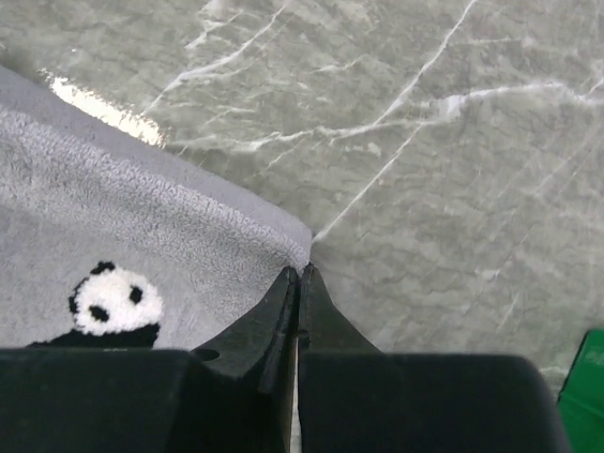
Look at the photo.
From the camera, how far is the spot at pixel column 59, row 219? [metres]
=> Maybe 0.193 metres.
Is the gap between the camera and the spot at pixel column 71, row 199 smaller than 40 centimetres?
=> yes
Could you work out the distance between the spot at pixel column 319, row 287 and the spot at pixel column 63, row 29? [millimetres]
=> Roughly 176 millimetres in a straight line.
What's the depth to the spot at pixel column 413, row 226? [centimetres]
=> Roughly 24.2 centimetres from the viewpoint.
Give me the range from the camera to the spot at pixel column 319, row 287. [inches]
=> 4.8 inches, roughly.
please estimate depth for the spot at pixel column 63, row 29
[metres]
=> About 0.197 metres.
